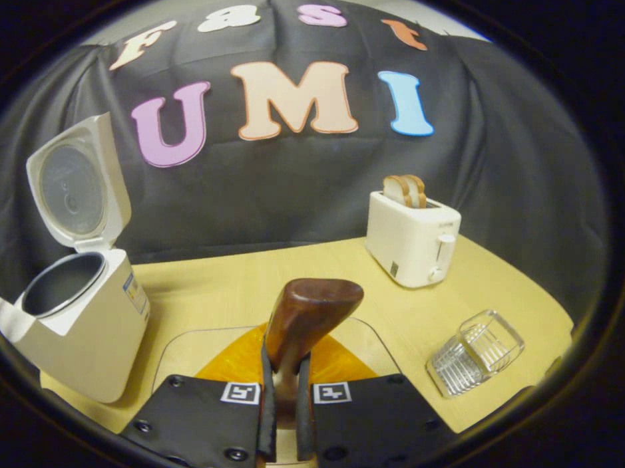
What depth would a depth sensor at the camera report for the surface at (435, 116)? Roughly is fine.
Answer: 57 cm.
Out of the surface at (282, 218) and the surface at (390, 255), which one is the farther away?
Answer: The surface at (282, 218).
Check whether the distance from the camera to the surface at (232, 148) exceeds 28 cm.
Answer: Yes.
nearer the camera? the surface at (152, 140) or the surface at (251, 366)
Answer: The surface at (251, 366).
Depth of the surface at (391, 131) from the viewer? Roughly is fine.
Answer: 59 cm.
